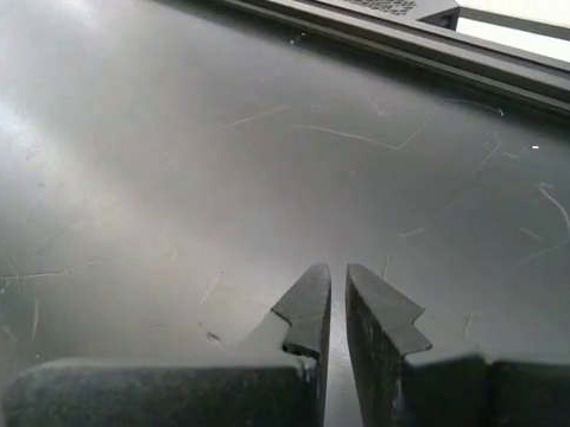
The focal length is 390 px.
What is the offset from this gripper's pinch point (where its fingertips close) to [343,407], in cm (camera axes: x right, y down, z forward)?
(0.8, 5.0, 2.6)

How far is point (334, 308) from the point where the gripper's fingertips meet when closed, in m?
0.053

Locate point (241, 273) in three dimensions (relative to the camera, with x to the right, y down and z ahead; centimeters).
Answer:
(-2.0, 2.7, 17.5)

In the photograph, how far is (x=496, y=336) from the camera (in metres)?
0.142

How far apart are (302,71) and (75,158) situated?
0.155 m

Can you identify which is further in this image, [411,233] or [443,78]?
[443,78]

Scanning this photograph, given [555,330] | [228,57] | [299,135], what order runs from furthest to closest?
[228,57]
[299,135]
[555,330]

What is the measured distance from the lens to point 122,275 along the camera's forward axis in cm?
18.4

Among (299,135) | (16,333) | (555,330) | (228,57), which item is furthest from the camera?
(228,57)

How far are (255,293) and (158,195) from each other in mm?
84

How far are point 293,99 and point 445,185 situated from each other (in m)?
0.109

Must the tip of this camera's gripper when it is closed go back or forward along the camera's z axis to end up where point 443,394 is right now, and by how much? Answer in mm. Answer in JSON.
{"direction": "back", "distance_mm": 58}

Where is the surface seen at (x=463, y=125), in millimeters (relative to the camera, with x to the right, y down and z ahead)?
(98, -48, 208)

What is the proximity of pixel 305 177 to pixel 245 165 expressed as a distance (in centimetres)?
3.6

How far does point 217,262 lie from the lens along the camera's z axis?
0.592 feet

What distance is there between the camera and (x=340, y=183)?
0.197 m

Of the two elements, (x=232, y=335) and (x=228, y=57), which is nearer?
(x=232, y=335)

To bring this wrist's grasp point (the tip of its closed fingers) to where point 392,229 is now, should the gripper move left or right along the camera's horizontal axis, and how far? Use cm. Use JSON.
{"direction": "right", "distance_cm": 3.6}

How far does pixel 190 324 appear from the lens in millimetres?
164

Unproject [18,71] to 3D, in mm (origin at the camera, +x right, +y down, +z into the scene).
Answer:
(-214, -114, 311)

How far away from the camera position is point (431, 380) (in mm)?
54

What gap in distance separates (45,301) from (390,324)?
175 millimetres

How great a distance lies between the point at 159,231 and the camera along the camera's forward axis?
0.196 m

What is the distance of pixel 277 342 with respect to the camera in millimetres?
62

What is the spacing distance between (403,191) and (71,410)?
0.573ft

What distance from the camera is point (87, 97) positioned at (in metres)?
0.276
